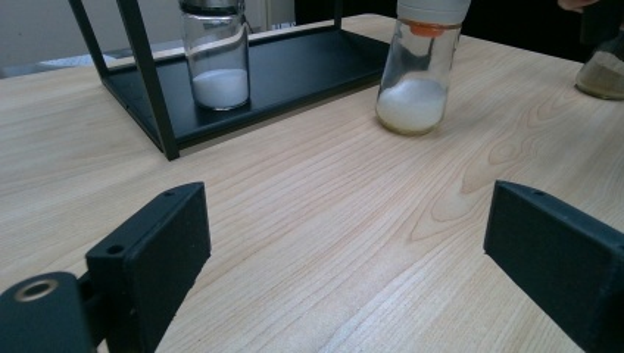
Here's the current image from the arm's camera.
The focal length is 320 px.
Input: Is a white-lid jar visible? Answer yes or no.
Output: yes
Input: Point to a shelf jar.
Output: 217,56
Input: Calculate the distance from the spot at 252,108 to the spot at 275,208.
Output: roughly 14.2 cm
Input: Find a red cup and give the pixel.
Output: I can't find the red cup in this picture.
